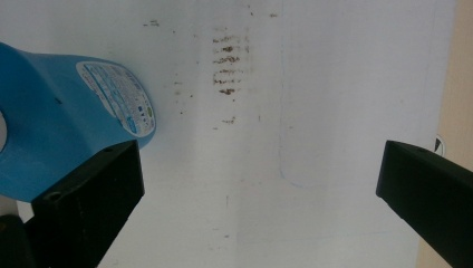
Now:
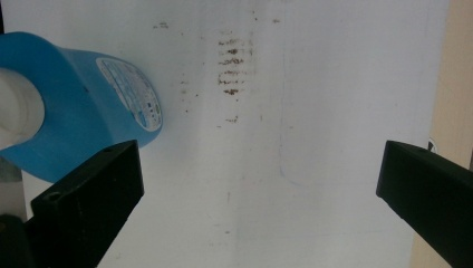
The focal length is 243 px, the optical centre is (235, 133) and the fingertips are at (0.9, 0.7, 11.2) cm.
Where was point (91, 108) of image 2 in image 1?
[65, 121]
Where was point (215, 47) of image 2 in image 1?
[210, 45]
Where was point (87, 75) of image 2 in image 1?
[62, 83]
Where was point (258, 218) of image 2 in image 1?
[258, 221]
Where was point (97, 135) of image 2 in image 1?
[73, 150]
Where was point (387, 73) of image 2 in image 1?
[392, 68]
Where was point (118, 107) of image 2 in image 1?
[102, 115]
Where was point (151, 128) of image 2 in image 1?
[142, 134]
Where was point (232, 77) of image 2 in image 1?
[228, 76]
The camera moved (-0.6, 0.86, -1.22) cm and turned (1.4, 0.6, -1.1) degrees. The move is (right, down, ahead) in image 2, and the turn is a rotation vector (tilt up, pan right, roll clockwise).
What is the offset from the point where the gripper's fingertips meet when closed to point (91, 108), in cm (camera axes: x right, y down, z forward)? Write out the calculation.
In image 1: (65, 121)
Lens distortion: small
Without the rotation = (65, 121) rotated by (-1.4, -0.6, 1.1) degrees = (62, 124)
Parallax in x = 62 - 91 = -29 px
Pixels from centre = 62 - 235 = -173 px
Depth = (focal length * move right - pixels from centre * move ahead) / parallax = (243 * (-0.6) - (-173) * (-1.22)) / (-29) = (-145.8 - 211.06) / (-29) = -356.86 / (-29) = 12.3 cm
Right of the camera = (x - centre x) * depth / focal length = (91 - 235) * 12.3 / 243 = -7.3 cm
Down from the camera = (y - centre y) * depth / focal length = (108 - 133) * 12.3 / 243 = -1.3 cm
From the fingertips = (right, down, depth) - fingertips = (-7.3, -1.3, 12.3) - (0.9, 0.7, 11.2) = (-8.2, -2.0, 1.1) cm
If I closed now, would that point be between the fingertips? no
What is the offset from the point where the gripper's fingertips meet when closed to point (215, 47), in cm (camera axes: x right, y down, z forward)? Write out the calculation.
In image 1: (210, 45)
Lens distortion: small
Without the rotation = (210, 45) rotated by (-1.4, -0.6, 1.1) degrees = (209, 51)
Parallax in x = 209 - 215 = -6 px, too small to triangulate
Estimated depth: about 27.3 cm
Right of the camera = (x - centre x) * depth / focal length = (215 - 235) * 27.3 / 243 = -2.2 cm
Down from the camera = (y - centre y) * depth / focal length = (47 - 133) * 27.3 / 243 = -9.7 cm
From the fingertips = (right, down, depth) - fingertips = (-2.2, -9.7, 27.3) - (0.9, 0.7, 11.2) = (-3.1, -10.4, 16.1) cm
If I closed now, would that point be between the fingertips? no
